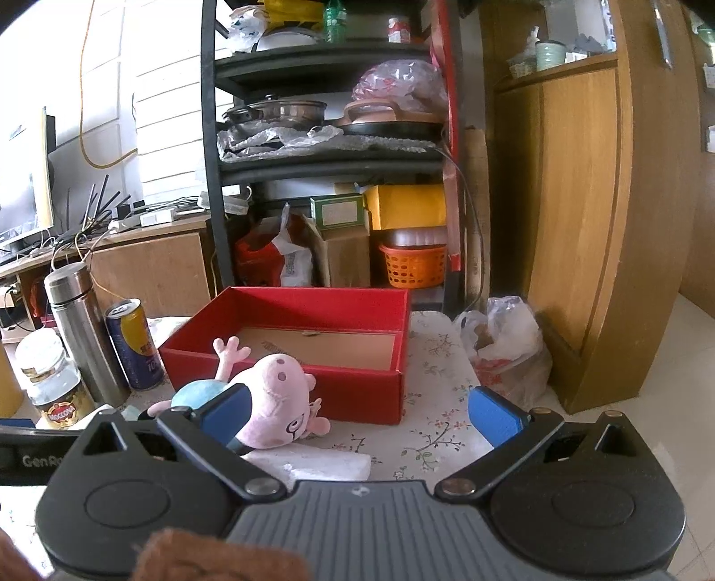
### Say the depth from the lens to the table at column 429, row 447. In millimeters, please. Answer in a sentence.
In camera coordinates, the table at column 429, row 447 has a depth of 297 millimeters.

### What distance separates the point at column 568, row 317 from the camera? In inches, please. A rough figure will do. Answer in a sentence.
The point at column 568, row 317 appears at a camera distance of 26 inches.

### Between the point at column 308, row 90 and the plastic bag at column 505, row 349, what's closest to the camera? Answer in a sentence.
The point at column 308, row 90 and the plastic bag at column 505, row 349 differ in depth, and the closer of them is the plastic bag at column 505, row 349.

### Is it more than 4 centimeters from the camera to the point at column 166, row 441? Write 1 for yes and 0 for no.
1

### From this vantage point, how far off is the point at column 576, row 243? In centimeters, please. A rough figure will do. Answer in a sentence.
In camera coordinates, the point at column 576, row 243 has a depth of 60 centimeters.

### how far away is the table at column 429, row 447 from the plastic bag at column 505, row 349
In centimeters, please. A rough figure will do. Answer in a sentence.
From the plastic bag at column 505, row 349 to the table at column 429, row 447 it is 39 centimeters.

